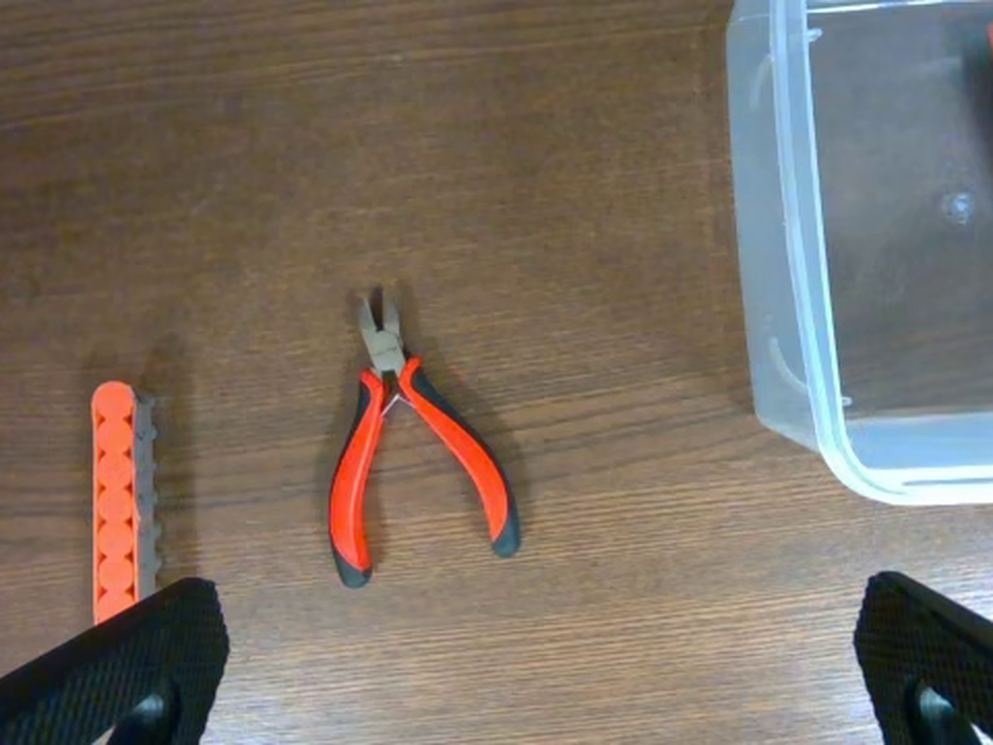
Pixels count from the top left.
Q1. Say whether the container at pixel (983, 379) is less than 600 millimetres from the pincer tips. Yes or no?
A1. Yes

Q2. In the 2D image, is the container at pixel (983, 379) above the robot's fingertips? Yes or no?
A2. Yes

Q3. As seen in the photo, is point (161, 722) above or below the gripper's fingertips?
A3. Below

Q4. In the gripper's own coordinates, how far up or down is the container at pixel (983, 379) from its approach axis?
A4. 44 millimetres down

